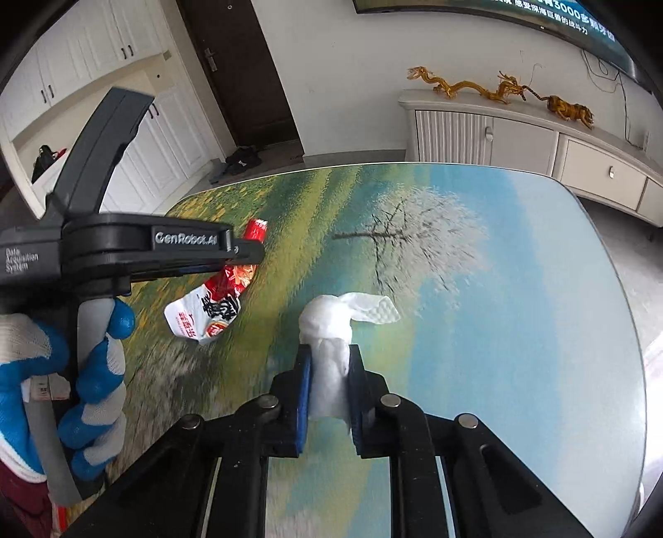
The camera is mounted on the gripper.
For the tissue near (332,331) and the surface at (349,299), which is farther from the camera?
the surface at (349,299)

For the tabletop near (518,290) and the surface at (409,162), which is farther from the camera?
the surface at (409,162)

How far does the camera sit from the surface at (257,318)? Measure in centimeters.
roughly 16.5 cm

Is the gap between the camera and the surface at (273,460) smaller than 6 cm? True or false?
false

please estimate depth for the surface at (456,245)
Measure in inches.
roughly 6.3 in

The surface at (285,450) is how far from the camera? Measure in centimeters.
roughly 6.5 cm

